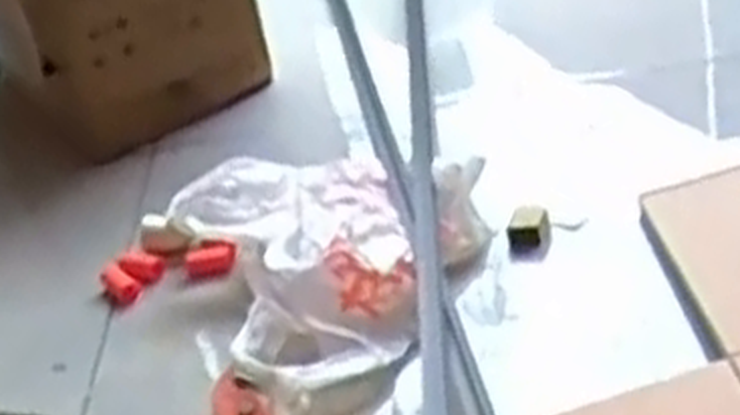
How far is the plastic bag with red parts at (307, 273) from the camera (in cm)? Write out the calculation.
Opposite edges: (161, 223), (484, 223)
Actual span ≈ 26.5 cm
Apparent span = 484 − 161 = 323 px
Focal length ≈ 1320 px
Depth = focal length × actual span / apparent span = 1320 × 26.5 / 323 = 108.3 cm
